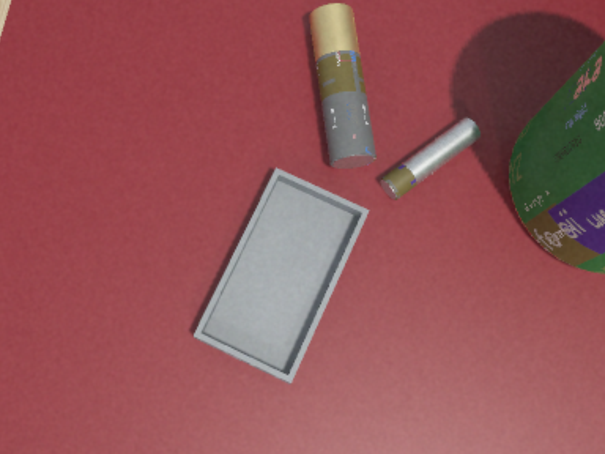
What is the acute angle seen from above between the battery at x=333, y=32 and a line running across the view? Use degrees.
83

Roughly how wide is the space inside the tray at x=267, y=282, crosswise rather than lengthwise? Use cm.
3.6

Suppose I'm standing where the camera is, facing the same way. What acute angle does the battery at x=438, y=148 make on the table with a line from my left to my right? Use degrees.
37

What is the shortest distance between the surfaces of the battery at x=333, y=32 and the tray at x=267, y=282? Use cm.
1.1

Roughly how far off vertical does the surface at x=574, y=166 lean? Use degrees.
0

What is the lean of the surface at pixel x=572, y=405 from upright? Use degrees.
90

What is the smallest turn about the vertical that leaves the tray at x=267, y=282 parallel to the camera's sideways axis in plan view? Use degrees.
65

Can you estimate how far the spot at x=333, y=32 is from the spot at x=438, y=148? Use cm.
6.3

